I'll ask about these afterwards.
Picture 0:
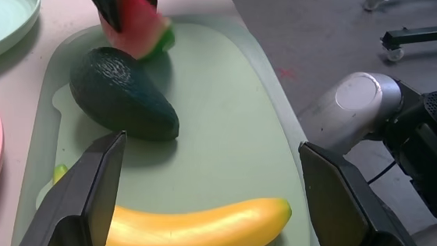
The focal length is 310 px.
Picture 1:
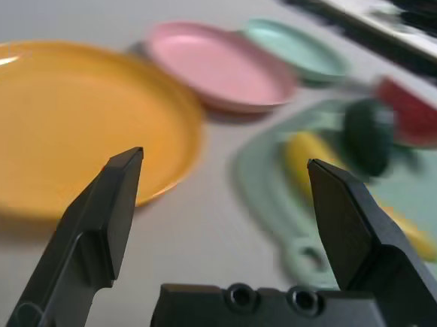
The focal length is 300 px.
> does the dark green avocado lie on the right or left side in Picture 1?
right
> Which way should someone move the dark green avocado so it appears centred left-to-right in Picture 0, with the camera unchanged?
right
